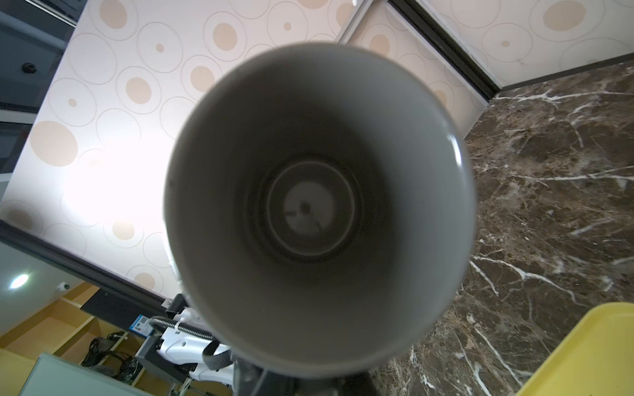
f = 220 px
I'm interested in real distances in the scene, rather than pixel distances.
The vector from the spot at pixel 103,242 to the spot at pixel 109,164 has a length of 210 mm.
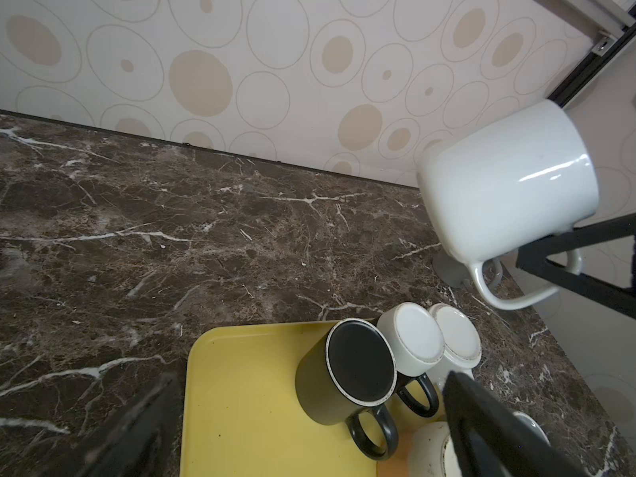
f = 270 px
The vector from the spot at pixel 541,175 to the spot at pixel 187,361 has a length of 351 mm.
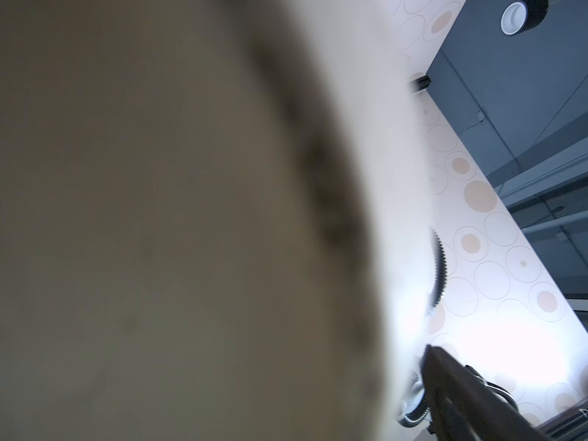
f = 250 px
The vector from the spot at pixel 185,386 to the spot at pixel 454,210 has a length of 856 mm.
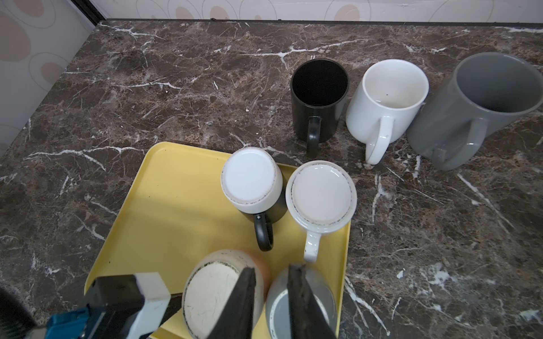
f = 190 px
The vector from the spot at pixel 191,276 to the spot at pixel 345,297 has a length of 199 mm.
